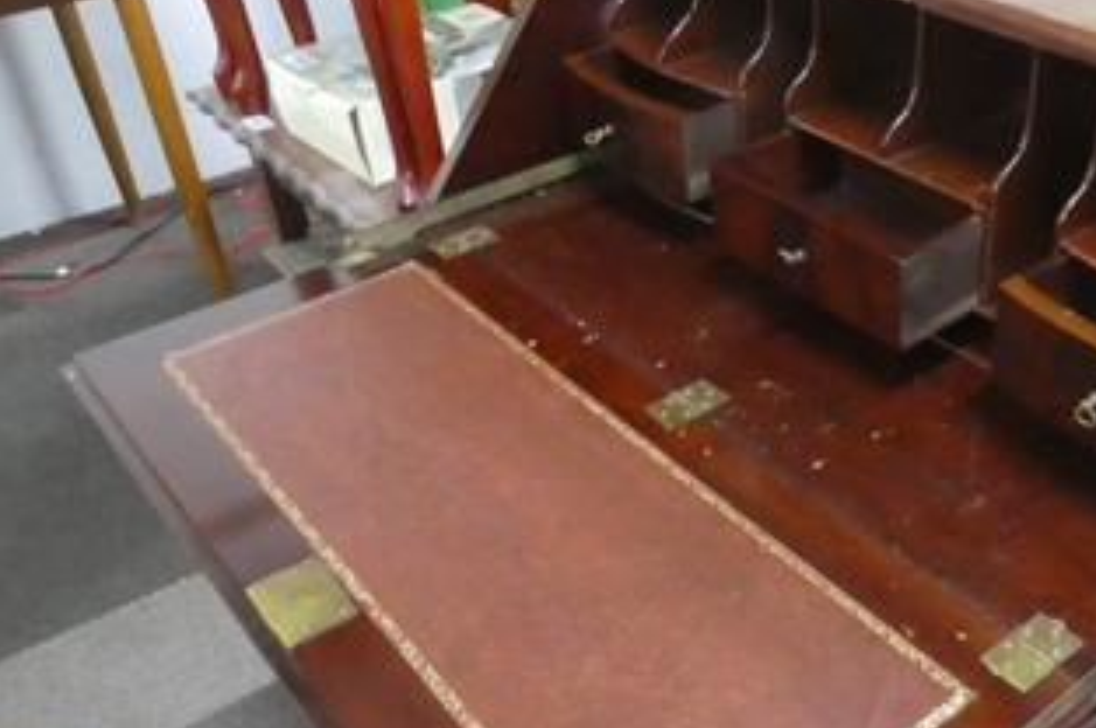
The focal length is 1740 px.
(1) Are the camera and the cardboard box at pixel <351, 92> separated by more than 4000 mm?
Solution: No.
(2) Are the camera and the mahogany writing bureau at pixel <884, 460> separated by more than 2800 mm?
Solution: No.
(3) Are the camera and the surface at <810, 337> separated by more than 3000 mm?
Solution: No.
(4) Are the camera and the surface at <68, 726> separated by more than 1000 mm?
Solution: Yes.
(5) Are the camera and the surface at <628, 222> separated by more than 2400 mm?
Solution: No.
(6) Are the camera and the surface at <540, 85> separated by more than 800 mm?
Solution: Yes.
